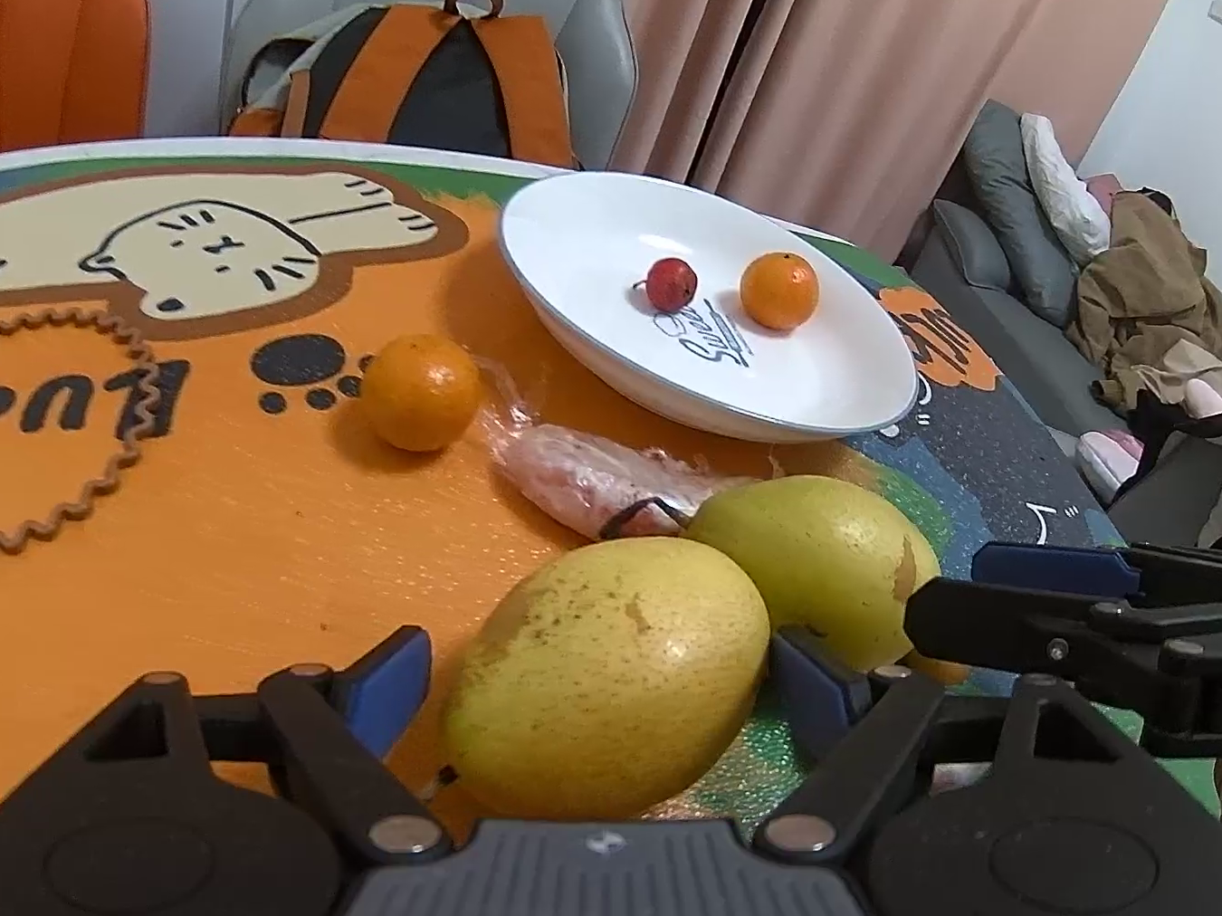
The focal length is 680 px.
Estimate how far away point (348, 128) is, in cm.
54.3
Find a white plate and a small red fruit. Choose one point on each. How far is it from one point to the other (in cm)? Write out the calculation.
White plate: pixel (593, 236), depth: about 33.4 cm
Small red fruit: pixel (670, 281), depth: about 31.2 cm
Offset in the image plane: about 4.8 cm
Depth offset = 33.4 - 31.2 = 2.2 cm
Straight-line distance = sqrt(offset in the image plane^2 + depth offset^2) = sqrt(4.8^2 + 2.2^2) = 5.3 cm
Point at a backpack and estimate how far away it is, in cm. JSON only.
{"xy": [430, 82], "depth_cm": 57.9}
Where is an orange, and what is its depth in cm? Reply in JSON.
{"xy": [778, 291], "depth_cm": 33.0}
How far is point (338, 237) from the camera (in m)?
0.306
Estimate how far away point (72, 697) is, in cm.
12.9
